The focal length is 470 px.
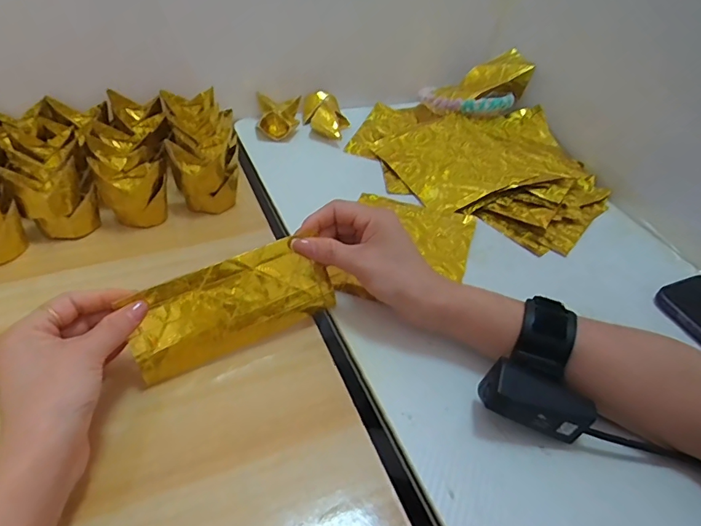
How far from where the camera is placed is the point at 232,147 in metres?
0.490

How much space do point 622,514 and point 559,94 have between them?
431 mm

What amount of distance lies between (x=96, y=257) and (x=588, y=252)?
483 mm

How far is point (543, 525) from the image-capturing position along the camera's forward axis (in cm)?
28.6

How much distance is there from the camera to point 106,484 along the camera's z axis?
11.36 inches

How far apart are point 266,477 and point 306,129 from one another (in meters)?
0.428

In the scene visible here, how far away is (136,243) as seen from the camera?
1.561ft

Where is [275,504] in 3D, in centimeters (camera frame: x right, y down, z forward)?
(-4.5, 14.6, 28.6)

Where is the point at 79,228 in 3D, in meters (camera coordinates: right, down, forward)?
(-0.248, -0.032, 0.433)

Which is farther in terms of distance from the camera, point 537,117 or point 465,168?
point 537,117

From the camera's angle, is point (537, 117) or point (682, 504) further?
point (537, 117)

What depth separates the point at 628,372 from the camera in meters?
0.314

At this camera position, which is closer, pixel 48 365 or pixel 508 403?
pixel 48 365

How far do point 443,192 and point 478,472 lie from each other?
300 millimetres

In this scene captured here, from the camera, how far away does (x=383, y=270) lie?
0.349 meters

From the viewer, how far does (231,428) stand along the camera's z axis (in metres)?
0.318

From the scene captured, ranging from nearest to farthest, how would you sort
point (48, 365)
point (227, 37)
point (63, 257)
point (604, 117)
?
point (48, 365) < point (63, 257) < point (604, 117) < point (227, 37)

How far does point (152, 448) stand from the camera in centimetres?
30.8

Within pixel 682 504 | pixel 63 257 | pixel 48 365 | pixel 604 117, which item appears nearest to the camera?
pixel 48 365

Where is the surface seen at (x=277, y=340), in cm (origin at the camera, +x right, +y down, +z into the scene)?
(-5.7, 6.0, 36.9)

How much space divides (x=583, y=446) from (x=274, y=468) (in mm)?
209

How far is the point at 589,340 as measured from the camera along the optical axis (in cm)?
32.5

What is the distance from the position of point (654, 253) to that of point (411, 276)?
309 mm
